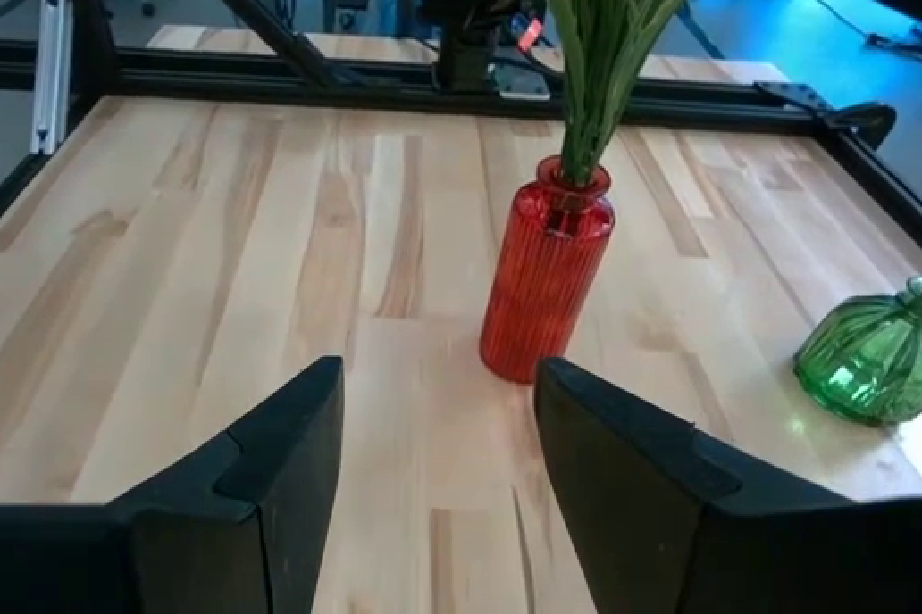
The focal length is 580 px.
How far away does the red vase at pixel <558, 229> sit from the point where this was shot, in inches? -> 10.9 in
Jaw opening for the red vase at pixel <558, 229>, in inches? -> 1.9 in
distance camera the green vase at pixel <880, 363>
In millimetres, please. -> 310 mm
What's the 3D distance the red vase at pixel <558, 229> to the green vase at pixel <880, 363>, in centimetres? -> 20.1 cm
